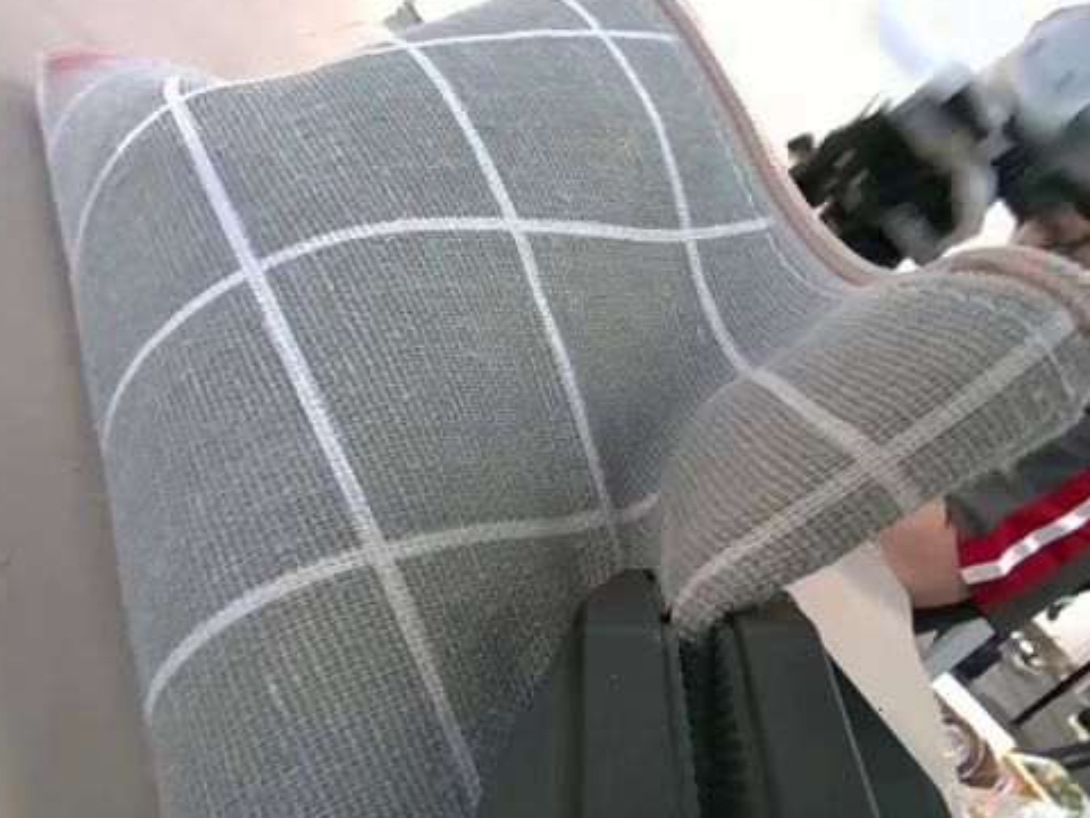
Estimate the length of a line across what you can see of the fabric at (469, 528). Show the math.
True size ≈ 10.1 cm
Opposite edges: (123, 585), (1055, 432)
Apparent size = sqrt((1055 - 123)^2 + (585 - 432)^2) = 944 px
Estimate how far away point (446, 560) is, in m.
0.10
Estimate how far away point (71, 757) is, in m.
0.09
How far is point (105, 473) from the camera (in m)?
0.12
